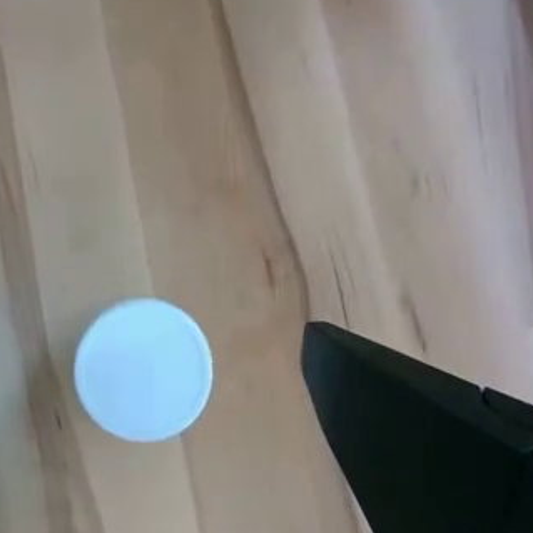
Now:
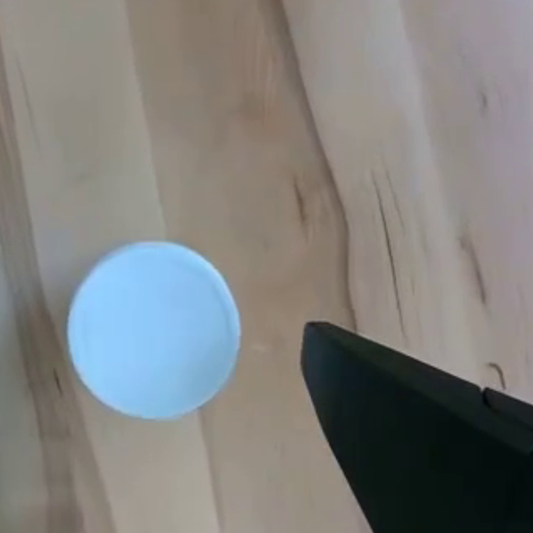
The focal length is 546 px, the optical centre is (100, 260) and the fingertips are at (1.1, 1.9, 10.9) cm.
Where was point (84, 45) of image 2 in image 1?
[85, 131]
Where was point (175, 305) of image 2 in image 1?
[161, 350]
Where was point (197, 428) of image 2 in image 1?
[182, 461]
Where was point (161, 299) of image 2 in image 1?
[150, 345]
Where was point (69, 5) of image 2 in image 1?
[72, 98]
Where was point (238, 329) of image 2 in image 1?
[211, 375]
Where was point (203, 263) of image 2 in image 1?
[184, 317]
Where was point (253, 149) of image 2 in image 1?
[226, 221]
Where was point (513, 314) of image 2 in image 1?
[449, 361]
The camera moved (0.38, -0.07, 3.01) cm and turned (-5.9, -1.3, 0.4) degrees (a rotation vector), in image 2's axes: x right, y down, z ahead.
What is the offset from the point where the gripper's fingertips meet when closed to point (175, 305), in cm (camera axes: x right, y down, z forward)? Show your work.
In image 1: (161, 350)
Lens distortion: small
Without the rotation = (161, 350) rotated by (5.9, 1.3, -0.4) degrees = (173, 293)
Shift in y = 293 - 305 = -12 px
Pixels from centre = 293 - 260 = 33 px
Depth = (focal length * move down - pixels from centre * move ahead) / shift = (546 * (-0.07) - 33 * 3.01) / (-12) = (-38.22 - 99.33) / (-12) = -137.55 / (-12) = 11.5 cm
Right of the camera = (x - centre x) * depth / focal length = (175 - 100) * 11.5 / 546 = 1.6 cm
Down from the camera = (y - centre y) * depth / focal length = (305 - 260) * 11.5 / 546 = 0.9 cm
From the fingertips = (right, down, depth) - fingertips = (1.6, 0.9, 11.5) - (1.1, 1.9, 10.9) = (0.5, -1.0, 0.6) cm
Between the fingers? maybe
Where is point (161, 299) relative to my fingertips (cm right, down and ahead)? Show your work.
In image 1: (150, 345)
Lens distortion: small
Without the rotation = (150, 345) rotated by (5.9, 1.3, -0.4) degrees = (162, 288)
Shift in y = 288 - 299 = -11 px
Pixels from centre = 288 - 260 = 28 px
Depth = (focal length * move down - pixels from centre * move ahead) / shift = (546 * (-0.07) - 28 * 3.01) / (-11) = (-38.22 - 84.28) / (-11) = -122.5 / (-11) = 11.1 cm
Right of the camera = (x - centre x) * depth / focal length = (161 - 100) * 11.1 / 546 = 1.2 cm
Down from the camera = (y - centre y) * depth / focal length = (299 - 260) * 11.1 / 546 = 0.8 cm
From the fingertips = (right, down, depth) - fingertips = (1.2, 0.8, 11.1) - (1.1, 1.9, 10.9) = (0.1, -1.1, 0.2) cm
Between the fingers? maybe
